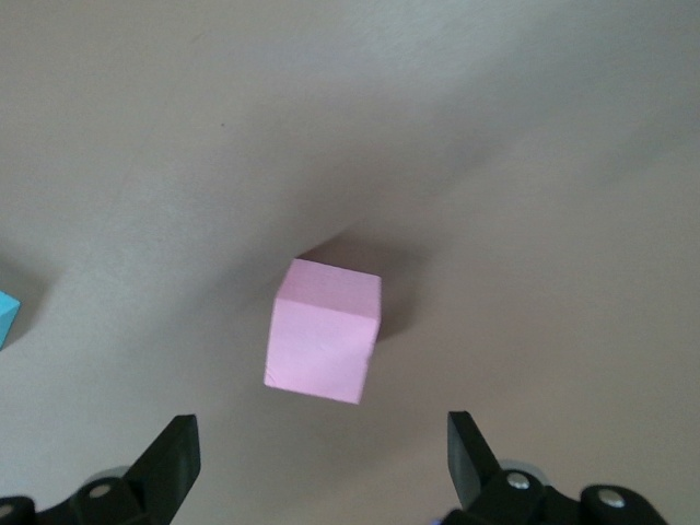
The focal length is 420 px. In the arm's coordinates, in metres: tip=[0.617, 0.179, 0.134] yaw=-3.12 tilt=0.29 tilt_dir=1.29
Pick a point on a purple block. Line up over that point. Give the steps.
Purple block: pixel (326, 314)
Where the gripper would land: (342, 325)
Error right in the picture: about -0.009 m
Error up in the picture: about 0.006 m
Picture right, in the arm's axes = (cos(yaw), sin(yaw)) = (cos(-3.12), sin(-3.12)) = (-1.000, -0.022)
Picture up, in the arm's axes = (-sin(yaw), cos(yaw)) = (0.022, -1.000)
Move = error right * picture right + error up * picture up = -0.009 * (-1.000, -0.022) + 0.006 * (0.022, -1.000) = (0.009, -0.006) m
New position = tip + move = (0.617, 0.179) + (0.009, -0.006) = (0.626, 0.173) m
Length of the move = sqrt(0.009^2 + (-0.006)^2) = 0.011 m
Lined up already (within 0.02 m)? 0.011 < 0.02, so yes
